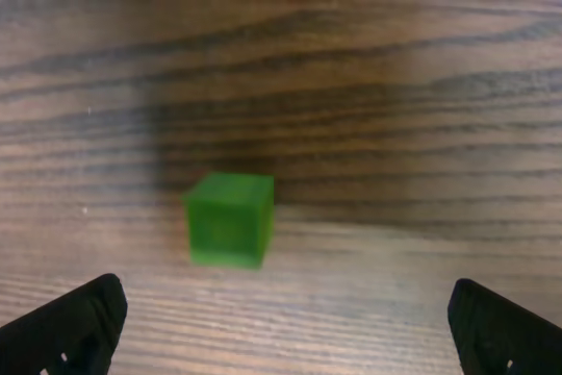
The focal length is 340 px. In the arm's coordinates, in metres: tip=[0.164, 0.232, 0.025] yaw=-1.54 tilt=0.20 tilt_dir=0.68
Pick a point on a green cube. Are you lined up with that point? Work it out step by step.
Green cube: at (230, 218)
Going straight down, the gripper lands at: (299, 230)
Offset right in the picture ≈ -0.021 m
Offset up in the picture ≈ 0.016 m
Picture right, in the arm's axes = (cos(yaw), sin(yaw)) = (cos(-1.54), sin(-1.54)) = (0.031, -1.000)
Picture up, in the arm's axes = (-sin(yaw), cos(yaw)) = (1.000, 0.031)
Move = offset right · picture right + offset up · picture up = -0.021 · (0.031, -1.000) + 0.016 · (1.000, 0.031) = (0.015, 0.021) m
Target = tip + move = (0.164, 0.232) + (0.015, 0.021) = (0.179, 0.253) m
Distance to move = √(0.015² + 0.021²) = 0.026 m
Lined up (within 0.02 m)? 0.026 ≥ 0.02, so no
